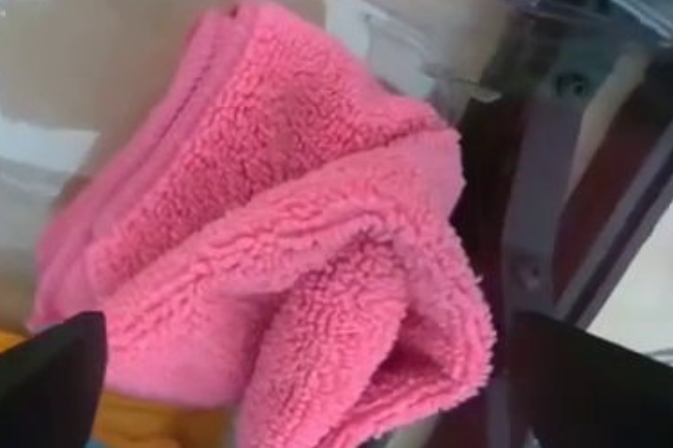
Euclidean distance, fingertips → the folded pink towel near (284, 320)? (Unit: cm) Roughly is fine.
The folded pink towel sits 2 cm from the gripper's fingertips.

